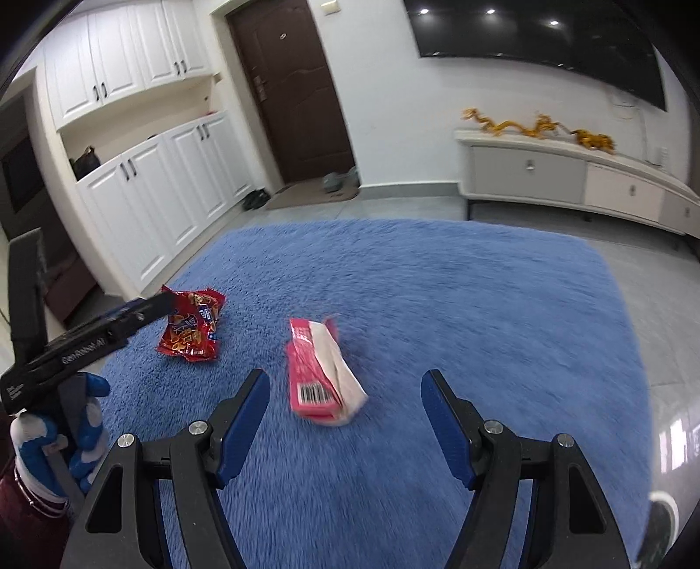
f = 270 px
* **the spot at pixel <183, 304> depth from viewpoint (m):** 0.216
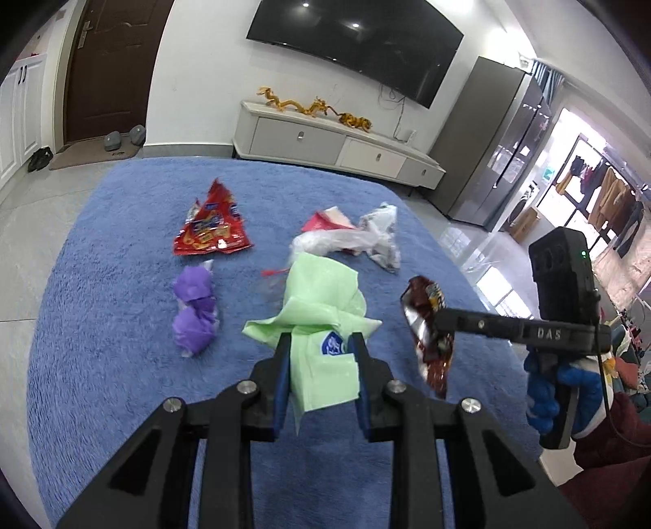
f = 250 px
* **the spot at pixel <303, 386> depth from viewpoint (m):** 0.096
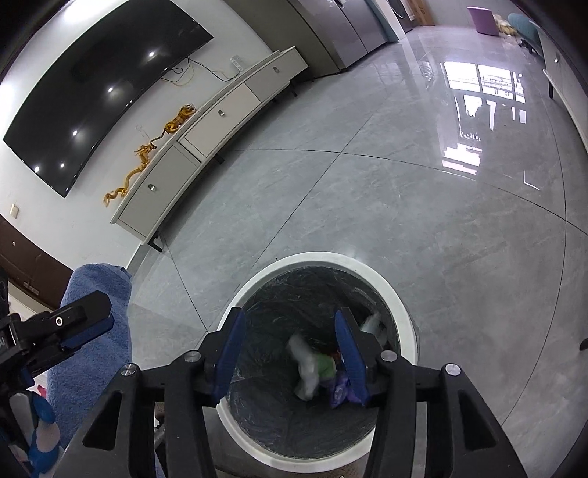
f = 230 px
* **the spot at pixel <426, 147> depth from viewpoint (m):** 0.575
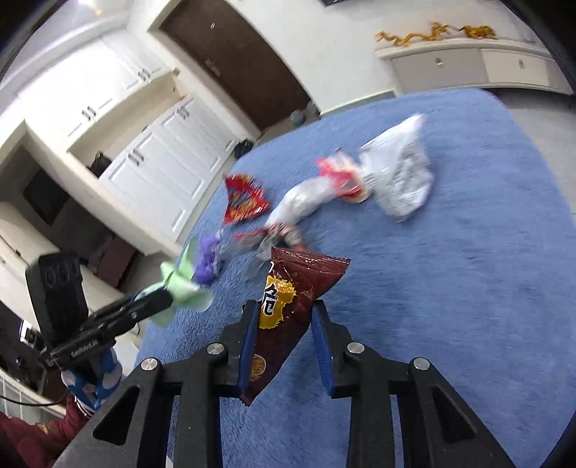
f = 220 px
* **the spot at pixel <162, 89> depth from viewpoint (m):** 1.668
